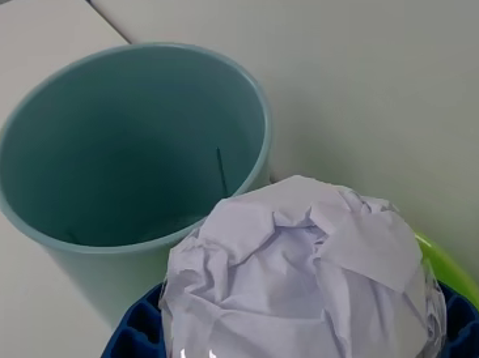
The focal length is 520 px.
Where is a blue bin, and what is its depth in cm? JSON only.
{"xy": [128, 161], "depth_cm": 44.0}
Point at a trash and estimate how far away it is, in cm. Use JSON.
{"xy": [301, 324], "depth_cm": 9.3}
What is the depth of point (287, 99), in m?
0.460
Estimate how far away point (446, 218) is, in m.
0.360
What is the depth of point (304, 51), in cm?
40.1
